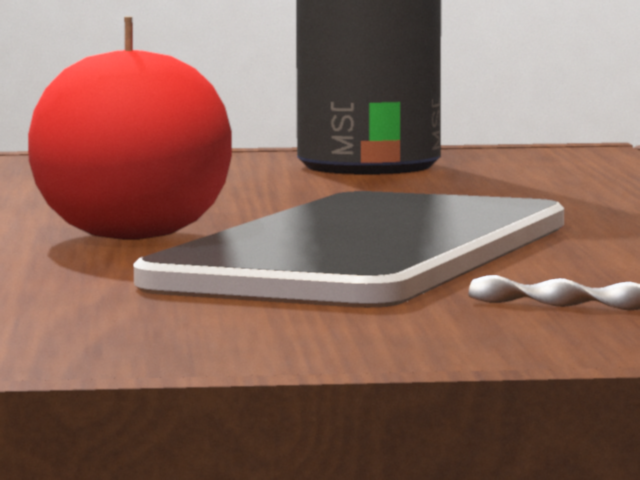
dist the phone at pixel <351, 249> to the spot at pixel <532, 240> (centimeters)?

Straight line: 8.1 cm.

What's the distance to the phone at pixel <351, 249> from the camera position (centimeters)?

Close to 66.0 cm.

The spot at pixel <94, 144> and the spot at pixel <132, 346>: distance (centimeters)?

Best guess: 14.6 cm.

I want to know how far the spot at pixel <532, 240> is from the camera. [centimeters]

Approximately 72.1 cm.

